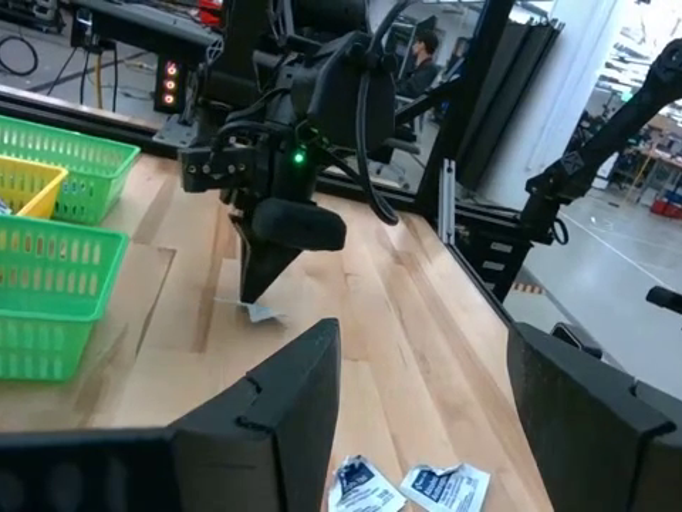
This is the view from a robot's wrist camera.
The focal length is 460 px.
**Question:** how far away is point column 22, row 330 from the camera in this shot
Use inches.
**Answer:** 10.4in.

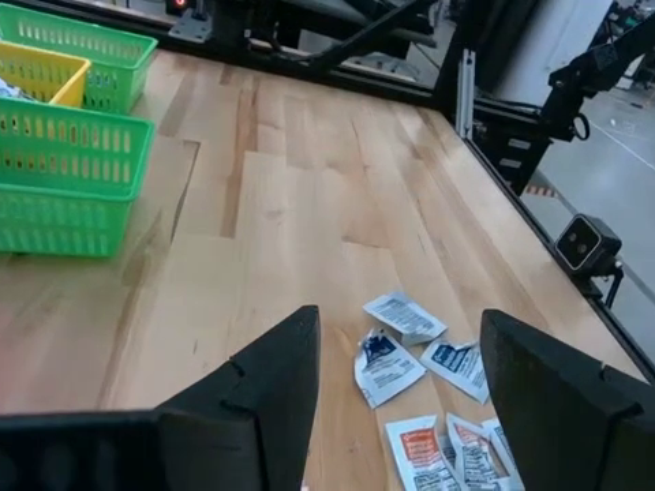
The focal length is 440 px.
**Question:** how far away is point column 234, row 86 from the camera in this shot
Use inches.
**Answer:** 23.6in.

